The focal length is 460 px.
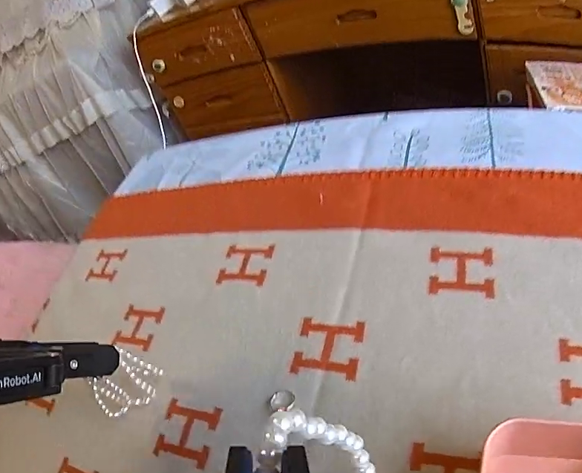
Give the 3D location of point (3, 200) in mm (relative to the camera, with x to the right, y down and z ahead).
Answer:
(-1176, -213, 1620)

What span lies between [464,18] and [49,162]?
4.356ft

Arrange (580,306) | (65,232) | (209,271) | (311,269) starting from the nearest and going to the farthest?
(580,306) → (311,269) → (209,271) → (65,232)

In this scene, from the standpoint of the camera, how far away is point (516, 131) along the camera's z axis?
0.398 m

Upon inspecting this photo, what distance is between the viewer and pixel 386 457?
0.743 ft

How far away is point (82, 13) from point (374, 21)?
2.668 ft

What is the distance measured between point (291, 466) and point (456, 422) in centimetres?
16.6

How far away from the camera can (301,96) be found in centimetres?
114.7

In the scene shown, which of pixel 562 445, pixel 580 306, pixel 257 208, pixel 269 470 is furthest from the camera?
pixel 257 208

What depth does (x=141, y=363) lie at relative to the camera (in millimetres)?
338

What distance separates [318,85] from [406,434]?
1.068 meters

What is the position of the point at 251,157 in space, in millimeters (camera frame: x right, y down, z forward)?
(-43, -90, 505)

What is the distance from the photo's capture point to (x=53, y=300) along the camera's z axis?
449 millimetres

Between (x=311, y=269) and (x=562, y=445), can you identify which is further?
(x=311, y=269)

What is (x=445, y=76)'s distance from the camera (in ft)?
3.271

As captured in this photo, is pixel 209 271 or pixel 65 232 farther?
pixel 65 232

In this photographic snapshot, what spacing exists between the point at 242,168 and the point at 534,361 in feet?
1.161

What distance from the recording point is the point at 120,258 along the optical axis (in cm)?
45.3

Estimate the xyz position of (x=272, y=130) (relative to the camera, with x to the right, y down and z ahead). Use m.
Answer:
(-0.021, -0.128, 0.535)

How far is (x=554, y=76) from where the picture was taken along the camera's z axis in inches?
24.97

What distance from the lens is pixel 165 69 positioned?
3.699 feet

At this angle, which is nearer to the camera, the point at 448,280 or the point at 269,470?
the point at 269,470

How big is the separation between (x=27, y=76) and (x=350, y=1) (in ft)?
3.199
